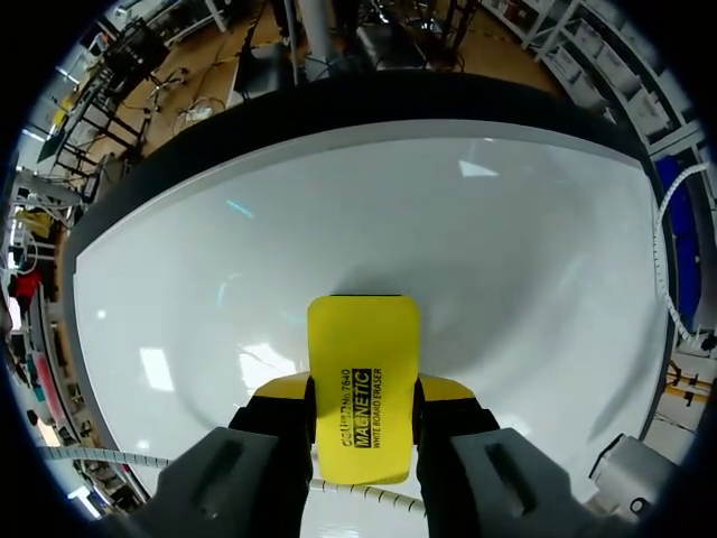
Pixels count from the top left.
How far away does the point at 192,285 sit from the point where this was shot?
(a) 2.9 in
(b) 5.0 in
b

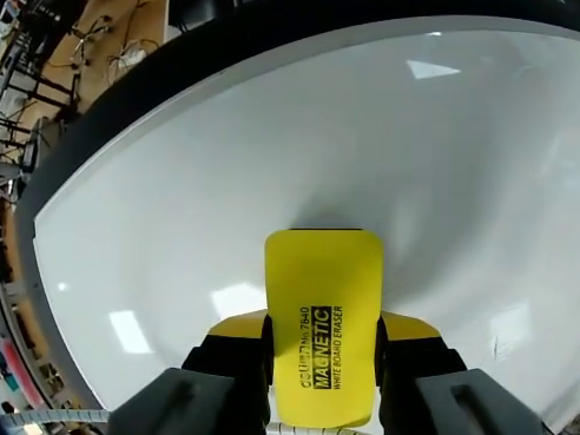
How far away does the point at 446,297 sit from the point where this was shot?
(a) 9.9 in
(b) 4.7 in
b

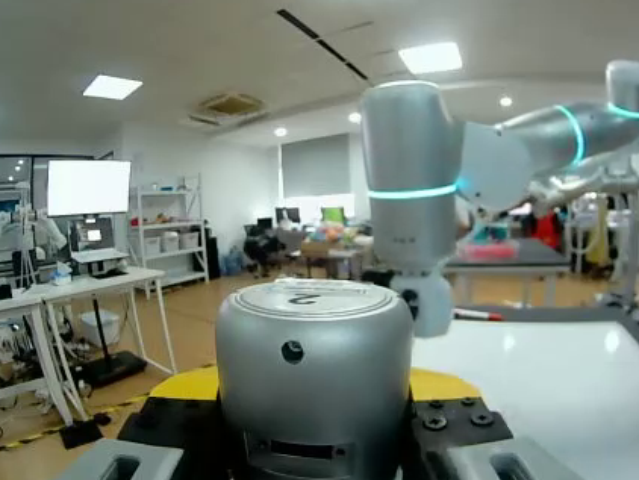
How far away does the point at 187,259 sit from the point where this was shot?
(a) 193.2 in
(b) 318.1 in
a

